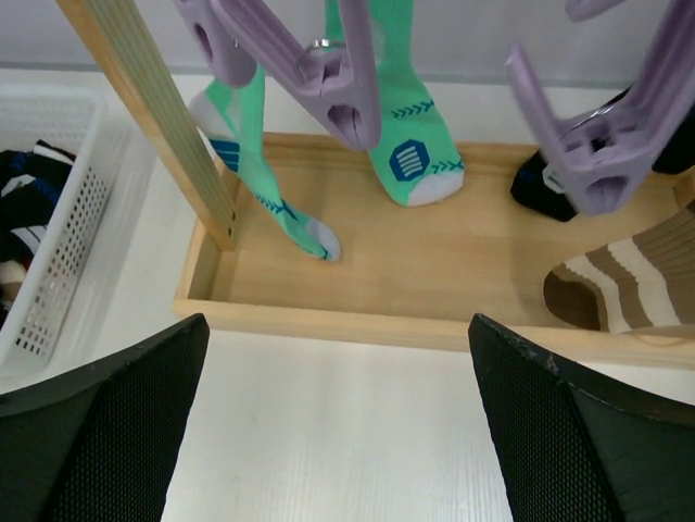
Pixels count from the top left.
What depth would a depth sensor at the camera report for point (548, 190)? Report lengths in cm.
47.3 centimeters
Between point (215, 253) and point (533, 364), how far is it? Report lengths in cm.
43.1 centimeters
Check: point (484, 89) nearer than 29 centimeters to camera? Write 1 for yes and 0 for no.
0
Now determine: point (275, 282) or point (533, 364), which is farther from the camera?
Point (275, 282)
Depth of point (215, 253) from the viewer? Report lengths in cm.
48.4 centimeters
Is the camera more than 20 centimeters away from point (297, 357)? Write 1 for yes and 0 for no.
1
Determine the distance from point (422, 189) to point (548, 190). Report lengths in cm.
13.9 centimeters
In this picture, how far from the camera is point (422, 189)? Report lengths in cm.
49.7 centimeters
